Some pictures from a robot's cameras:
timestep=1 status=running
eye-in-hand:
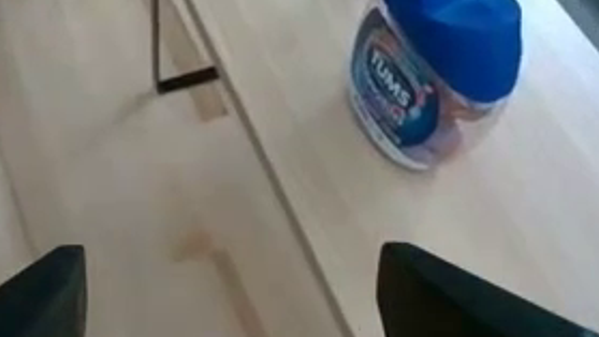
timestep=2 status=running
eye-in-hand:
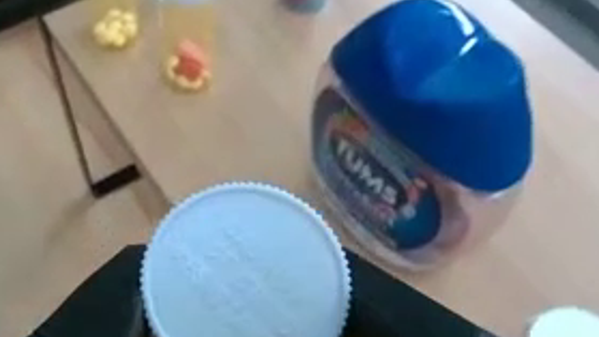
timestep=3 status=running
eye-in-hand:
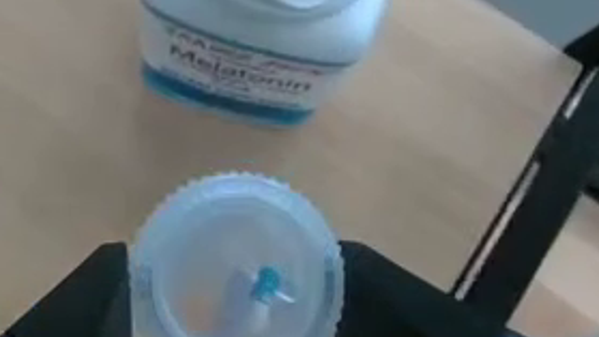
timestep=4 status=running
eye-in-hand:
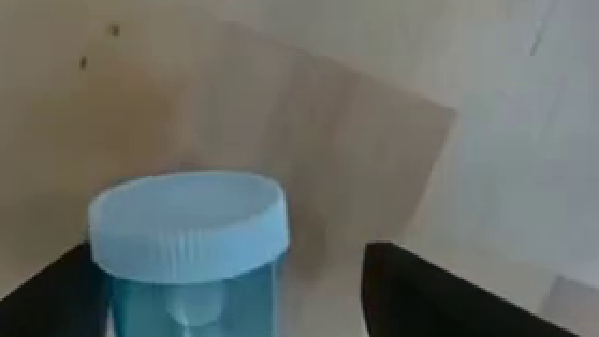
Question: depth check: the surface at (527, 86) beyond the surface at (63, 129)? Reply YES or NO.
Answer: YES

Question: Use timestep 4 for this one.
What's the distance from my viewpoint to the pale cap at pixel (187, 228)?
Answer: Looks like 0.084 metres.

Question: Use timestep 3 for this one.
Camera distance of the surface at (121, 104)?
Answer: Close to 0.188 metres.

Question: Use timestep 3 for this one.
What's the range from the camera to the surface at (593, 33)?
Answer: It's 0.209 metres away.

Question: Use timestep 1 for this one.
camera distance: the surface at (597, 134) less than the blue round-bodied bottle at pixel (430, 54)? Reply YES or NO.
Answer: NO

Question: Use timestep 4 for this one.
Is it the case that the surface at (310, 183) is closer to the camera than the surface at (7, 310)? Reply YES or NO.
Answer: NO

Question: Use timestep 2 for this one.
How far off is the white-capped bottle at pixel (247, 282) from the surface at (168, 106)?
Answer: It's about 0.221 metres.

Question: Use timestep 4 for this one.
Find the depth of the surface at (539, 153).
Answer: 0.114 metres from the camera.

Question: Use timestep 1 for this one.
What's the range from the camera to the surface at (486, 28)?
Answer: 0.272 metres or so.

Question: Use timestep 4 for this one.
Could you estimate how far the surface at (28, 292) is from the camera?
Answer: Around 0.082 metres.

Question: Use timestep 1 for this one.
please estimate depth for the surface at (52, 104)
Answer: I'd say 0.491 metres.

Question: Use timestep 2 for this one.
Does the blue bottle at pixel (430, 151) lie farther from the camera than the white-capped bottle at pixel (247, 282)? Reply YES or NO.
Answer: YES

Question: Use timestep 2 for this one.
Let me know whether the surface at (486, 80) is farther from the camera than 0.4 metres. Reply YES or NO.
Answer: NO

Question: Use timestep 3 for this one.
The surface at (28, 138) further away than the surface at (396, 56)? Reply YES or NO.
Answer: NO

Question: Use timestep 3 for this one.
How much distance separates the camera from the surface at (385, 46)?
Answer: The camera is 0.208 metres from the surface at (385, 46).

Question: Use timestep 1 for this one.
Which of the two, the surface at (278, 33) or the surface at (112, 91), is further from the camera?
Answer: The surface at (112, 91) is farther.

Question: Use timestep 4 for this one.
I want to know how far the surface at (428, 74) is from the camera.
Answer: Looks like 0.104 metres.

